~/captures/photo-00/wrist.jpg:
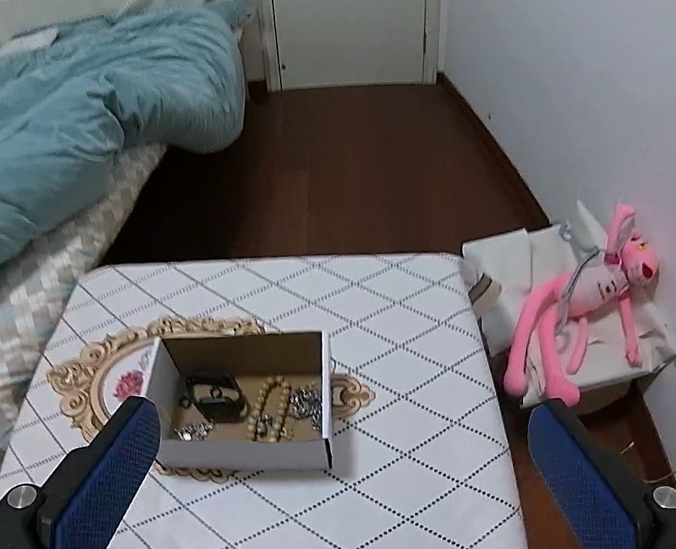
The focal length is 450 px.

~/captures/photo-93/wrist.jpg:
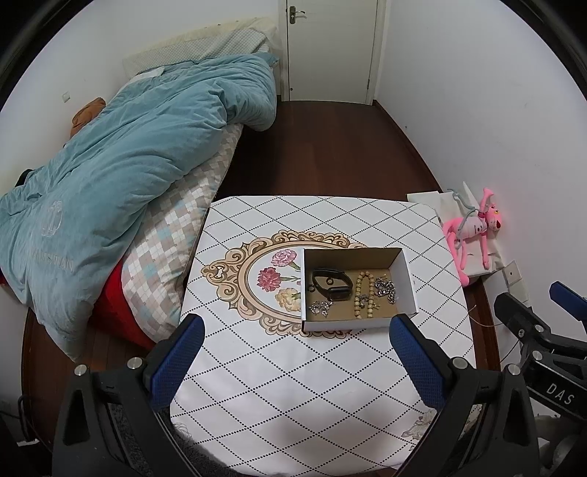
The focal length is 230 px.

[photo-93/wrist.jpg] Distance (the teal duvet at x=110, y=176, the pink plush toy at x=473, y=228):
114.9 cm.
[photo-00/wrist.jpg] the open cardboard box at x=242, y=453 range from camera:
36.7 cm.
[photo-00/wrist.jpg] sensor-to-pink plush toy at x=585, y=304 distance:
79.5 cm.
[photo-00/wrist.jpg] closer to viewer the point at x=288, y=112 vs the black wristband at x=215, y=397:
The black wristband at x=215, y=397.
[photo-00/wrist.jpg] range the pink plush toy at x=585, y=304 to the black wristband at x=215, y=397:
71.6 cm.
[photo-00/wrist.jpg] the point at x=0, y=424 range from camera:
43.2 cm.
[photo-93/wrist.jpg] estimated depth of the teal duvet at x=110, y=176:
32.5 cm.
